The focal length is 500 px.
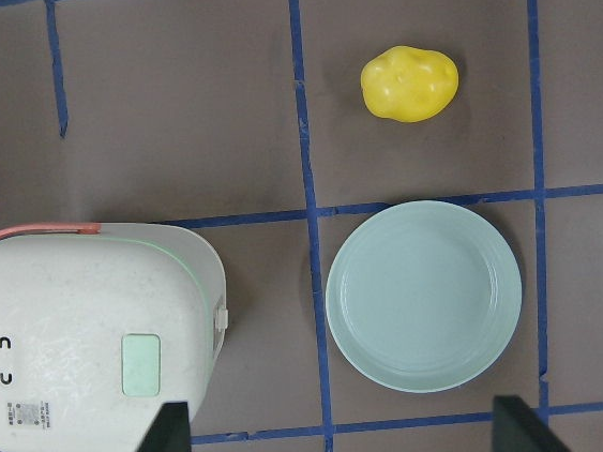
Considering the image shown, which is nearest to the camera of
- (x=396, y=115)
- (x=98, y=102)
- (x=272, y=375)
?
(x=396, y=115)

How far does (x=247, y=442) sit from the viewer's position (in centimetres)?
54.7

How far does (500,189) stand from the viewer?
0.51 m

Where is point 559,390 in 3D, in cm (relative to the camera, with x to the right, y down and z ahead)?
(28.1, 17.9, 53.6)

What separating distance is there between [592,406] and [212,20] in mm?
575

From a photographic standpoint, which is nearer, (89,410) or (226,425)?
(89,410)

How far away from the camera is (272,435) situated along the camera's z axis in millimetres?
545

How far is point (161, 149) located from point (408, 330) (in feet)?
1.04

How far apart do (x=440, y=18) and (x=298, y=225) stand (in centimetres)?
25.1

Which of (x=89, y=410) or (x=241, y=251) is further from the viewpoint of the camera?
(x=241, y=251)

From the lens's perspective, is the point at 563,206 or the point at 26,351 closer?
the point at 26,351

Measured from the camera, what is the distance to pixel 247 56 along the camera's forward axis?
0.50m

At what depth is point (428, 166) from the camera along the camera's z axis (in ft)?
1.67

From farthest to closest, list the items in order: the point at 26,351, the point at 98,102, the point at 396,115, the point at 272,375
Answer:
the point at 272,375 → the point at 98,102 → the point at 396,115 → the point at 26,351

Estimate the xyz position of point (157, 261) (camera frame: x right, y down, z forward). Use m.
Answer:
(-0.101, 0.025, 0.351)

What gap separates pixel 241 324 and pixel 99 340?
205mm

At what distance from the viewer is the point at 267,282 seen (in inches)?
20.66

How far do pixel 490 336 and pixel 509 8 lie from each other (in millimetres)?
334

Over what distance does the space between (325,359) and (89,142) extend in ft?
1.10

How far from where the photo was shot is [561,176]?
0.51 metres

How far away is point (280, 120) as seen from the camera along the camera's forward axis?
505mm

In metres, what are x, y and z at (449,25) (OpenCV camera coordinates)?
(0.147, -0.200, 0.492)

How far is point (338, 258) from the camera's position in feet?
1.64
